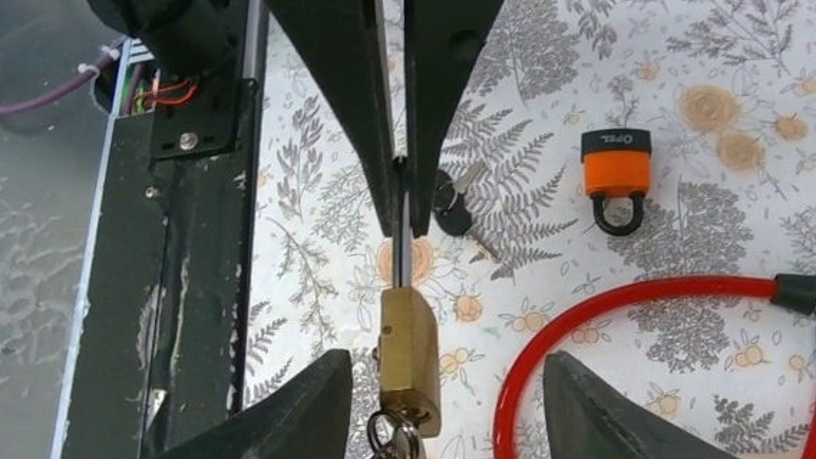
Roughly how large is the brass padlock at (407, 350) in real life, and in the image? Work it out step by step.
True span ≈ 2.9 cm
Endpoints: (405, 287), (410, 417)
Apparent span = √((410 − 405)² + (417 − 287)²) = 130 px
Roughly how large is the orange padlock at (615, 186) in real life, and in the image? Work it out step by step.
True span ≈ 7.0 cm
Endpoints: (615, 129), (615, 234)
Apparent span = 234 − 129 = 105 px
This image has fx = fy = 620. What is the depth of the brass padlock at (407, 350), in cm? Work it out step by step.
Distance = focal length × true span / apparent span = 620 × 2.9 / 130 = 13.8 cm
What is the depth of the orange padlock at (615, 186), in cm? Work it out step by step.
Distance = focal length × true span / apparent span = 620 × 7.0 / 105 = 41.3 cm
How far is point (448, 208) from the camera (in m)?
0.425
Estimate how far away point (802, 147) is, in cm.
41.3
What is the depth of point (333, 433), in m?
0.125
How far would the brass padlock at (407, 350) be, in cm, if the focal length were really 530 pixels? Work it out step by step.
Distance = focal length × true span / apparent span = 530 × 2.9 / 130 = 11.8 cm
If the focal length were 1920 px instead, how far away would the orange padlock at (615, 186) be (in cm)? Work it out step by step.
Distance = focal length × true span / apparent span = 1920 × 7.0 / 105 = 128.0 cm
